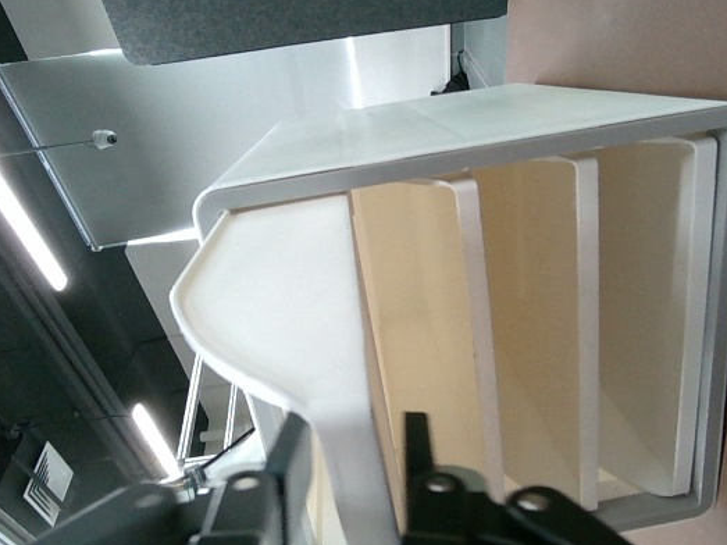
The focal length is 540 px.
Question: How far into the scene is point (305, 298), counting from the camera?
(a) 0.11m
(b) 0.18m
(c) 0.32m
Answer: b

Question: Are the camera and point (724, 388) separated by more than 0.64m?
(a) No
(b) Yes
Answer: a

Question: What's the z-distance of point (449, 520) from the camera?
(a) 0.11m
(b) 0.06m
(c) 0.18m
Answer: a

Question: How far does point (314, 191) sit from point (724, 388)?
(a) 0.74m
(b) 0.46m
(c) 0.28m
(d) 1.19m
Answer: c

Question: How far off is point (645, 380) from whoever took this picture?
(a) 0.21m
(b) 0.60m
(c) 0.36m
Answer: c

Question: Camera distance of point (672, 413)?
(a) 0.35m
(b) 0.24m
Answer: a

Question: Point (588, 495) or point (314, 191), which one's closer?
(a) point (314, 191)
(b) point (588, 495)
Answer: a

Question: How far are point (588, 495) and point (305, 298) from each other?
(a) 0.15m
(b) 0.29m
(c) 0.08m
Answer: b

